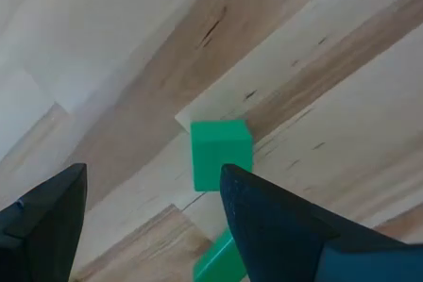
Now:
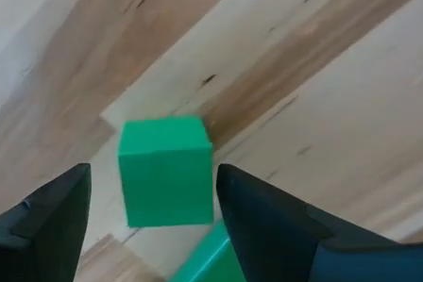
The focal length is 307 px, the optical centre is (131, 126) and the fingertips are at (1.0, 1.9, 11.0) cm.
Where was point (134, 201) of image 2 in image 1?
[199, 173]
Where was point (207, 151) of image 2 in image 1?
[249, 142]
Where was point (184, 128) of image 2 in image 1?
[232, 127]
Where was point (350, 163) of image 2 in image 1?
[356, 155]
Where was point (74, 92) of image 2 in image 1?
[157, 101]
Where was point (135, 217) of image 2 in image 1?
[200, 184]
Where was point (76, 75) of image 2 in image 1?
[159, 90]
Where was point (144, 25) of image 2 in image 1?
[207, 59]
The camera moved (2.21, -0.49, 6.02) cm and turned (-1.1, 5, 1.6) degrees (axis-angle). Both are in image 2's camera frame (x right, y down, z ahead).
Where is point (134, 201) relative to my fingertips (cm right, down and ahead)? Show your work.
Match in image 1: (199, 173)
Lens distortion: small
With the camera's turn undone = (199, 173) rotated by (1.1, -5, -1.6) degrees = (172, 165)
Disparity in x = 172 - 134 = 38 px
Pixels from centre = 172 - 131 = 41 px
Depth = (focal length * move right - pixels from centre * move ahead) / disparity = (307 * 2.21 - 41 * 6.02) / 38 = (678.47 - 246.82) / 38 = 431.65 / 38 = 11.4 cm
Right of the camera = (x - centre x) * depth / focal length = (134 - 131) * 11.4 / 307 = 0.1 cm
Down from the camera = (y - centre y) * depth / focal length = (201 - 126) * 11.4 / 307 = 2.8 cm
Offset = (right, down, depth) - fingertips = (0.1, 2.8, 11.4) - (1.0, 1.9, 11.0) = (-0.9, 0.9, 0.4) cm
Between the fingers? yes
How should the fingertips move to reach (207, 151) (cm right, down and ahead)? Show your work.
Match in image 1: (249, 142)
Lens distortion: small
With the camera's turn undone = (249, 142) rotated by (1.1, -5, -1.6) degrees = (219, 133)
Disparity in y = 133 - 151 = -18 px
Pixels from centre = 133 - 126 = 7 px
Depth = (focal length * move down - pixels from centre * move ahead) / disparity = (307 * (-0.49) - 7 * 6.02) / (-18) = (-150.43 - 42.14) / (-18) = -192.57 / (-18) = 10.7 cm
Right of the camera = (x - centre x) * depth / focal length = (207 - 131) * 10.7 / 307 = 2.6 cm
Down from the camera = (y - centre y) * depth / focal length = (151 - 126) * 10.7 / 307 = 0.9 cm
Offset = (right, down, depth) - fingertips = (2.6, 0.9, 10.7) - (1.0, 1.9, 11.0) = (1.6, -1.0, -0.3) cm
Between the fingers? maybe
